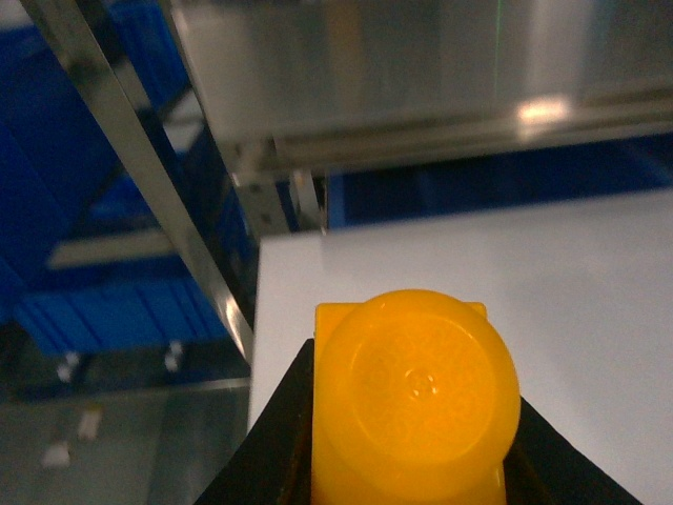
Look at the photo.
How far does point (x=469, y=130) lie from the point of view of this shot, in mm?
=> It's about 279mm away.
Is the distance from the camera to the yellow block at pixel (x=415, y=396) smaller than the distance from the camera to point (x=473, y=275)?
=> yes
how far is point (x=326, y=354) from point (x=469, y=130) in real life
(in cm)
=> ~25cm
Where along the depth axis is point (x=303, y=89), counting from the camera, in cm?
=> Point (x=303, y=89) sits about 23cm away.
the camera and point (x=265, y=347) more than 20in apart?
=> no
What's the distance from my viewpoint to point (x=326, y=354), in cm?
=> 7cm or so.
